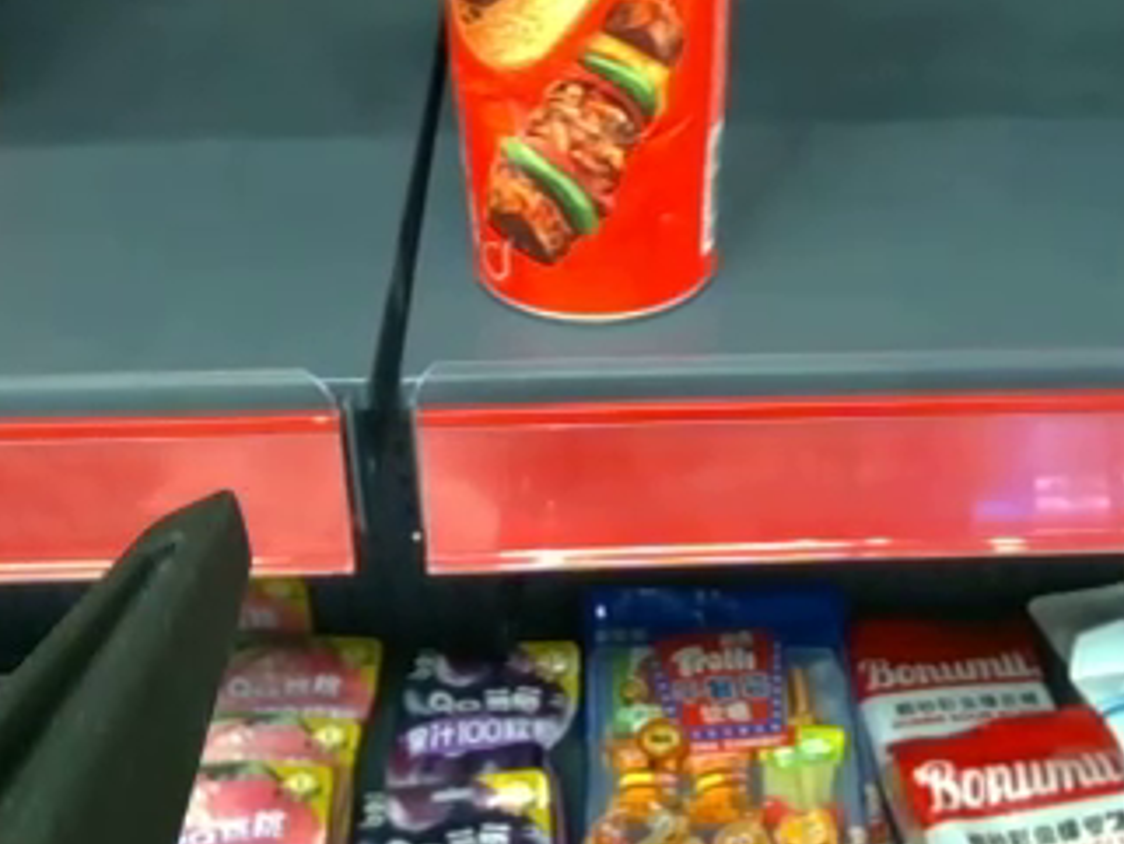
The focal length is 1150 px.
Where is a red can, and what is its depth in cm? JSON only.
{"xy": [586, 15], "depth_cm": 24.1}
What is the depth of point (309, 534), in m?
0.280
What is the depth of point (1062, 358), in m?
0.276
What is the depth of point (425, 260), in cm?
31.5
